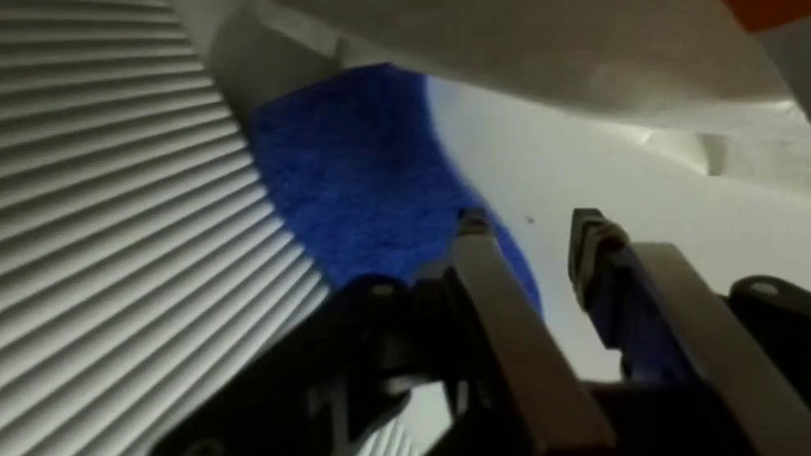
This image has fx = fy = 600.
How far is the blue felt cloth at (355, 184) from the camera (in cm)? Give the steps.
Actual size ≈ 6.0 cm
Edges: (282, 217), (440, 147)
Apparent size = √((440 − 282)² + (217 − 147)²) = 173 px
Depth = focal length × actual size ÷ apparent size = 600 × 6.0 ÷ 173 = 20.8 cm
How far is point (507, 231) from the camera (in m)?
0.210
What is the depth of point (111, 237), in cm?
15.9
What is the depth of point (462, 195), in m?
0.206
